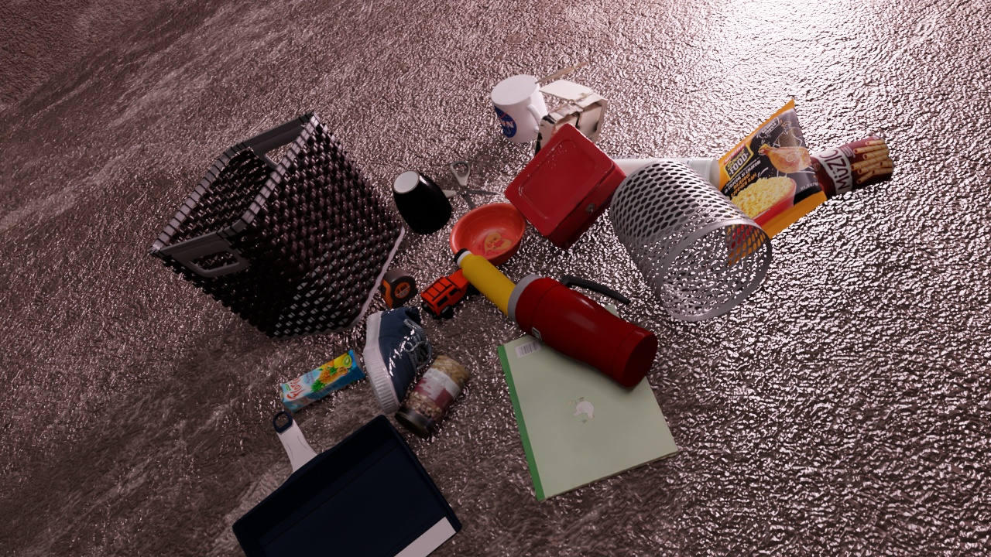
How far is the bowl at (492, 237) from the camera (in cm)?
115.8
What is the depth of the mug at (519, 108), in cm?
132.3
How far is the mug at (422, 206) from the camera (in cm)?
124.3
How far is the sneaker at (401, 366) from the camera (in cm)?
101.3
